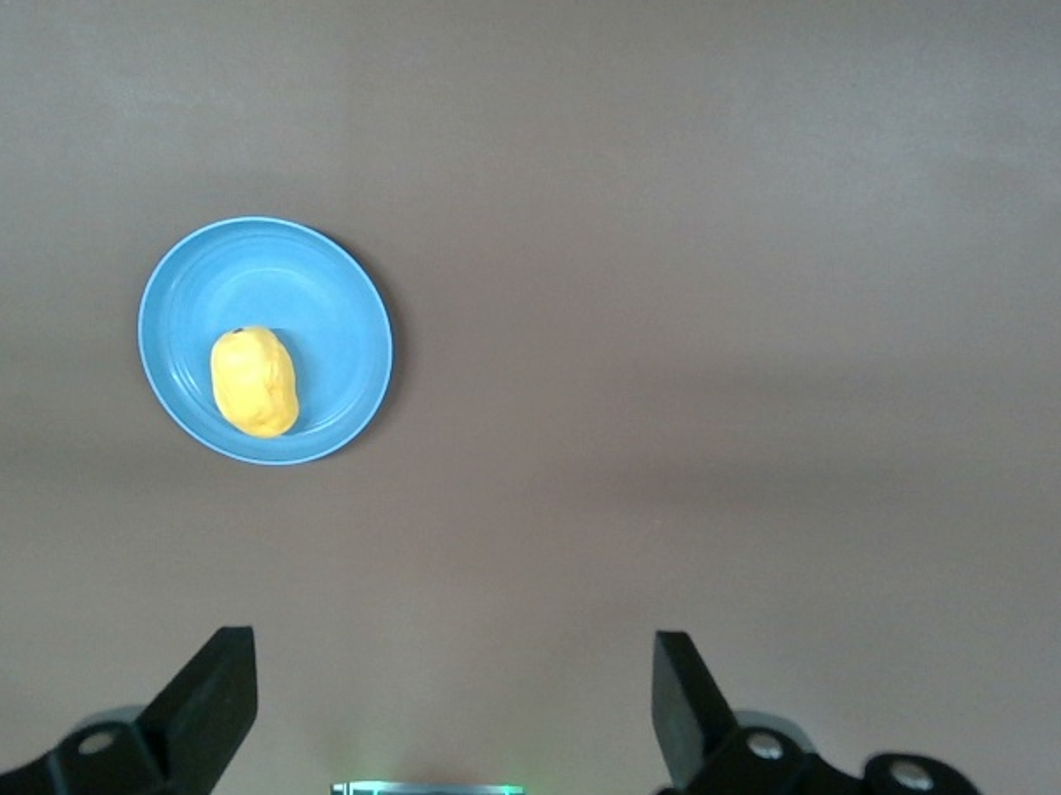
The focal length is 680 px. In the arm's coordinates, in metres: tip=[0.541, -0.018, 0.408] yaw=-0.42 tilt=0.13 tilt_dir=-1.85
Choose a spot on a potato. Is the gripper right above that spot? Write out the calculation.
Potato: pixel (257, 381)
Where the gripper would land: (478, 351)
Error right in the image ≈ -0.167 m
Error up in the image ≈ -0.012 m
Image right, in the arm's axes = (cos(yaw), sin(yaw)) = (cos(-0.42), sin(-0.42)) = (0.913, -0.408)
Image up, in the arm's axes = (-sin(yaw), cos(yaw)) = (0.408, 0.913)
Move = error right × image right + error up × image up = -0.167 × (0.913, -0.408) + (-0.012) × (0.408, 0.913) = (-0.157, 0.057) m
Target = tip + move = (0.541, -0.018) + (-0.157, 0.057) = (0.384, 0.039) m
Distance to move = √((-0.157)² + 0.057²) = 0.167 m
Lined up (within 0.02 m)? 0.167 ≥ 0.02, so no
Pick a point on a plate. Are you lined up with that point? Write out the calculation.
Plate: pixel (336, 311)
Where the gripper would land: (478, 351)
Error right in the image ≈ -0.113 m
Error up in the image ≈ 0.035 m
Image right, in the arm's axes = (cos(yaw), sin(yaw)) = (cos(-0.42), sin(-0.42)) = (0.913, -0.408)
Image up, in the arm's axes = (-sin(yaw), cos(yaw)) = (0.408, 0.913)
Move = error right × image right + error up × image up = -0.113 × (0.913, -0.408) + 0.035 × (0.408, 0.913) = (-0.089, 0.078) m
Target = tip + move = (0.541, -0.018) + (-0.089, 0.078) = (0.452, 0.060) m
Distance to move = √((-0.089)² + 0.078²) = 0.118 m
Lined up (within 0.02 m)? 0.118 ≥ 0.02, so no
